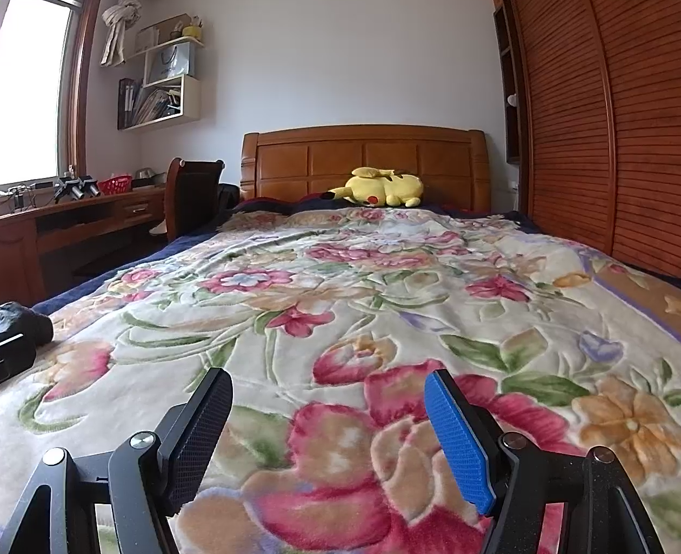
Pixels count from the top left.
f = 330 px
Q: i need the depth for pixel <483, 29>
A: 1.48m
Q: i need the depth for pixel <445, 200>
A: 1.69m
Q: i need the depth for pixel <110, 322>
A: 0.44m
Q: i need the depth for pixel <118, 41>
A: 1.28m
Q: i need the depth for pixel <288, 243>
A: 1.02m
Q: i need the depth for pixel <389, 282>
A: 0.62m
Q: Need depth of pixel <233, 61> from the camera.
A: 1.73m
